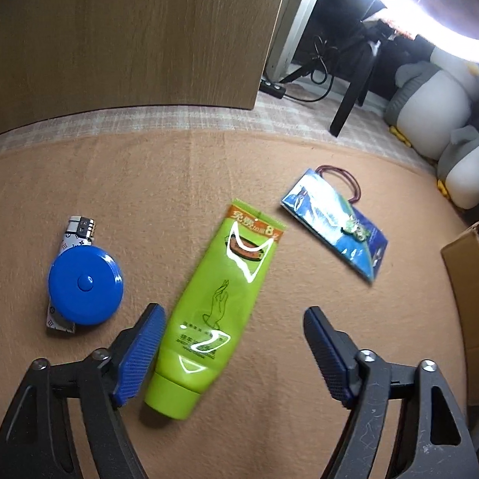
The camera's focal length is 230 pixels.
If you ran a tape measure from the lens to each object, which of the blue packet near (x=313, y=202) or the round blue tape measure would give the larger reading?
the blue packet
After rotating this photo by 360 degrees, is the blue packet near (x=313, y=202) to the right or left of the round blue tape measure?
right
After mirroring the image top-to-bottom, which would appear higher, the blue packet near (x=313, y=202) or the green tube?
the green tube
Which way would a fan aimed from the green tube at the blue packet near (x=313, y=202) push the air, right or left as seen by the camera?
right
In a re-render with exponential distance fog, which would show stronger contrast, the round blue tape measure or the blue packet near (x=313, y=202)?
the round blue tape measure
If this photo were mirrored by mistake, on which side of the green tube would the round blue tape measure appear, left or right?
right
